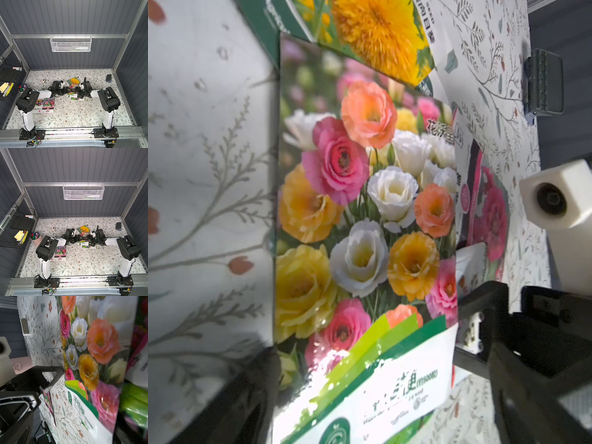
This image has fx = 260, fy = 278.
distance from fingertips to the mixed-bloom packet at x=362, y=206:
61 millimetres.
